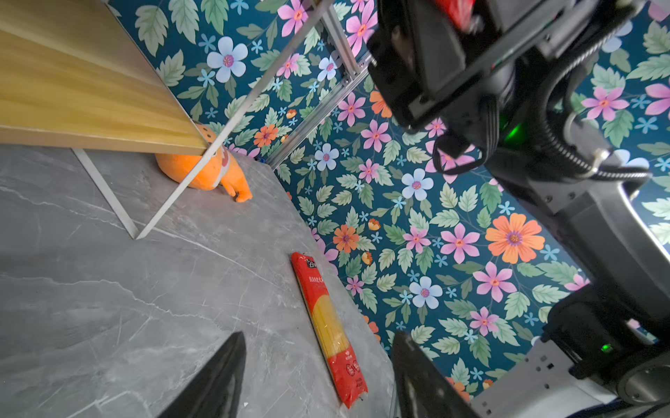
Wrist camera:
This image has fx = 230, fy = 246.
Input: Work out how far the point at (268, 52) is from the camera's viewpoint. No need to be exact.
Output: roughly 0.53 meters
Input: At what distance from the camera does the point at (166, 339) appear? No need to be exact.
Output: roughly 0.26 meters
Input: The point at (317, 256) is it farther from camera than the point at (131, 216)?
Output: yes
